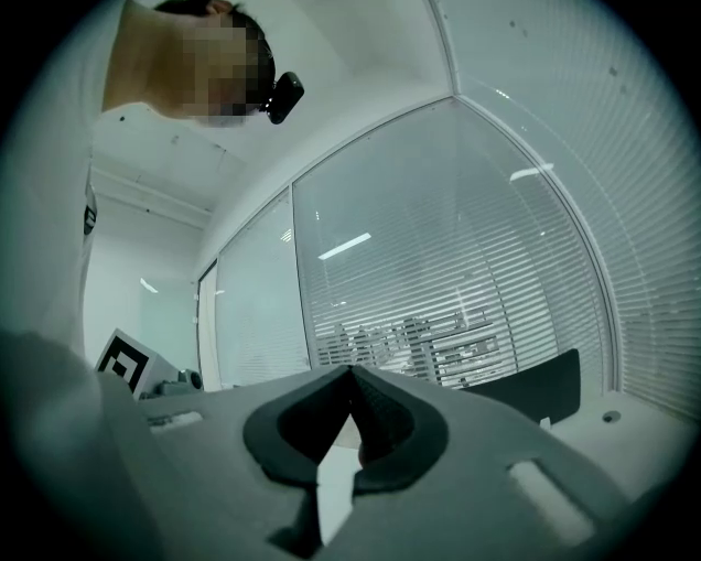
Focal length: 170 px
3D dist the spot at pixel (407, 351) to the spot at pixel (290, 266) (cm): 71
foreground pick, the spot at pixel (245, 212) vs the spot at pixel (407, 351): spot at pixel (407, 351)
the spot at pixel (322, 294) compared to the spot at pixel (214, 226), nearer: spot at pixel (322, 294)
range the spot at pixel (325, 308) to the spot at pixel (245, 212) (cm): 124
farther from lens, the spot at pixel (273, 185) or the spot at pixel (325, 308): spot at pixel (273, 185)
